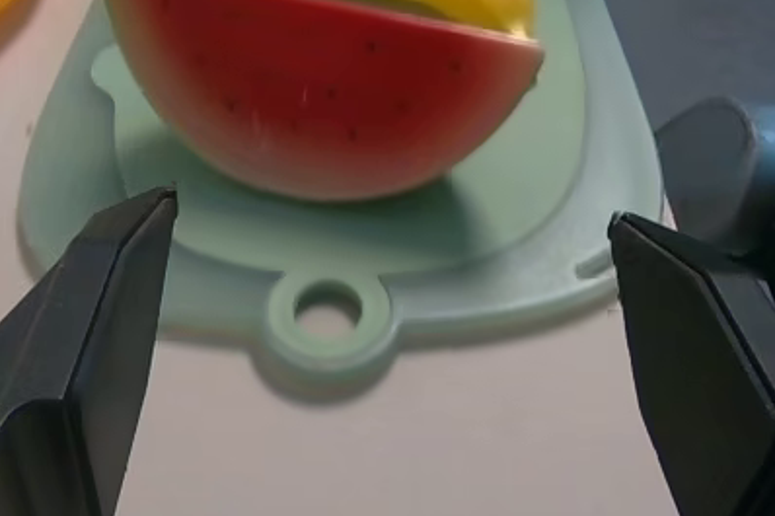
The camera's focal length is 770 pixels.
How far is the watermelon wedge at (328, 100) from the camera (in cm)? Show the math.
Physical size ≈ 10.8 cm
Opposite edges: (128, 59), (490, 134)
Size in the image = √((490 - 128)² + (134 - 59)²) = 370 px
Distance from the camera = focal length · physical size / size in the image = 770 · 10.8 / 370 = 22.5 cm
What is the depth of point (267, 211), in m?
0.237
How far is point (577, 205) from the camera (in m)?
0.237
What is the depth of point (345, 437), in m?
0.191
